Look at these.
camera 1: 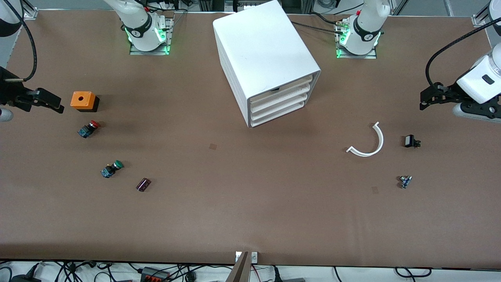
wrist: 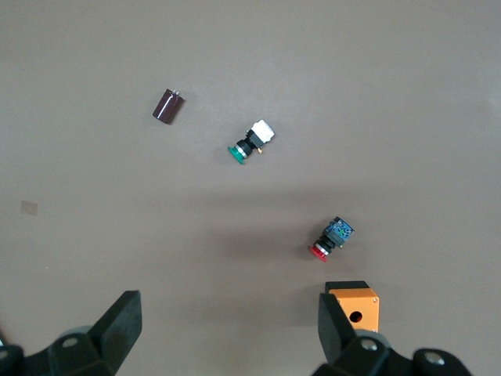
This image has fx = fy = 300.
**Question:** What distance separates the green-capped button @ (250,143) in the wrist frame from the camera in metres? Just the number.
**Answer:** 0.505

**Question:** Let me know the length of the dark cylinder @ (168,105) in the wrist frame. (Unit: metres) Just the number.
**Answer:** 0.053

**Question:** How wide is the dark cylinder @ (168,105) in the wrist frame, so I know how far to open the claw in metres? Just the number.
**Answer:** 0.035

